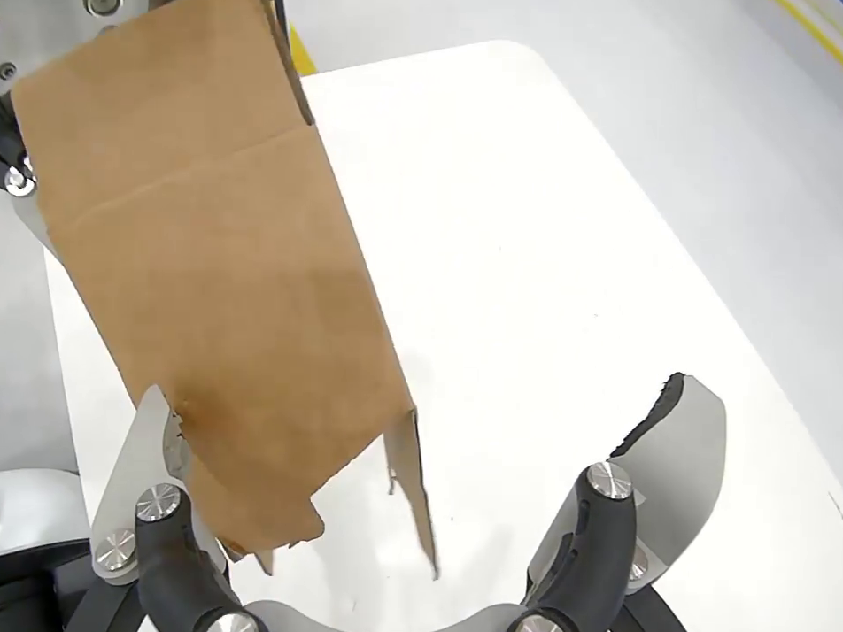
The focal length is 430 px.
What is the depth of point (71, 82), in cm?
10.8
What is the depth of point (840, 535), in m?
0.340
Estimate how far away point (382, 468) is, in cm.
34.2
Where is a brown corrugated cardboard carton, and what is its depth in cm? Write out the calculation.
Pixel: (193, 210)
Edges: (89, 311), (348, 221)
Size in pixels = √((348 - 89)² + (311 - 221)²) = 274 px
Actual size ≈ 7.8 cm
Depth = focal length · actual size / size in pixels = 430 · 7.8 / 274 = 12.2 cm
